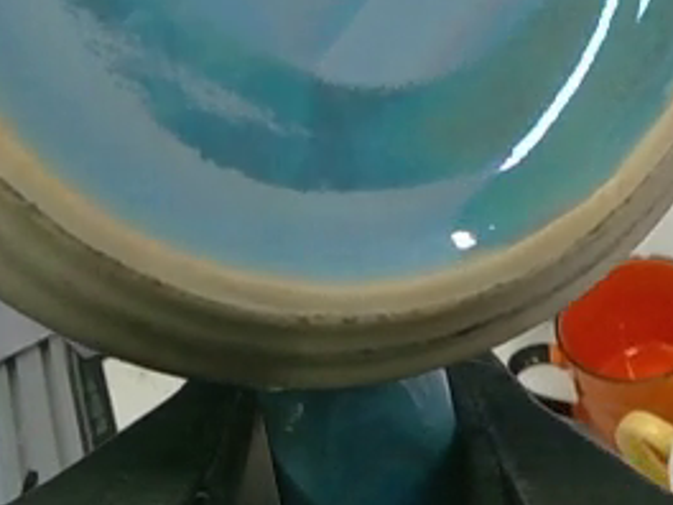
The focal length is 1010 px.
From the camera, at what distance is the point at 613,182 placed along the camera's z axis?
0.086 meters

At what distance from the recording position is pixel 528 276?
3.40 inches

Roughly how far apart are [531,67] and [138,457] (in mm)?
50

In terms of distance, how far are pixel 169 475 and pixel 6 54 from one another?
3.8 cm

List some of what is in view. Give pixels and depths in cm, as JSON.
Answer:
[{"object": "handle", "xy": [363, 437], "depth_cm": 10.3}]

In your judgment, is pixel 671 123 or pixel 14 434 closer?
pixel 671 123

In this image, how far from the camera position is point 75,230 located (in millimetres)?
77

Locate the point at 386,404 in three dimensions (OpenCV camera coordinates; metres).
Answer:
(0.005, 0.015, 0.102)

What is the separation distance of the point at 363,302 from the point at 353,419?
23mm

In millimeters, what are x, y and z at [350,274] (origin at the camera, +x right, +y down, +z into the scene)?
(1, 2, 83)

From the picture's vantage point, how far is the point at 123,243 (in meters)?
0.078

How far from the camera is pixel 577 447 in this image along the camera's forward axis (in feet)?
0.309

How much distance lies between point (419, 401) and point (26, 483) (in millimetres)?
674

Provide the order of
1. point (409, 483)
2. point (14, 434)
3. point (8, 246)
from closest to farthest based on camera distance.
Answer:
point (8, 246) → point (409, 483) → point (14, 434)

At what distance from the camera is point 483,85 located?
0.281 ft

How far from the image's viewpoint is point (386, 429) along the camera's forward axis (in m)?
0.103

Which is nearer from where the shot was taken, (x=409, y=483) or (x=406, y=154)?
(x=406, y=154)

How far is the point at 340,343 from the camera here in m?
0.084
